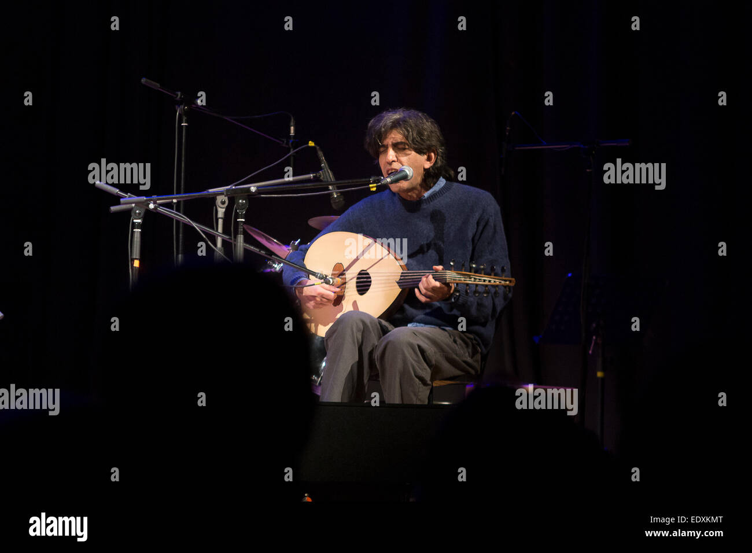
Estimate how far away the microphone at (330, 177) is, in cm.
606.2
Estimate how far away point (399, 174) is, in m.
4.504
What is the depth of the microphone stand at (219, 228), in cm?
589.1
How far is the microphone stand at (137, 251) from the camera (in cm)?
504.3
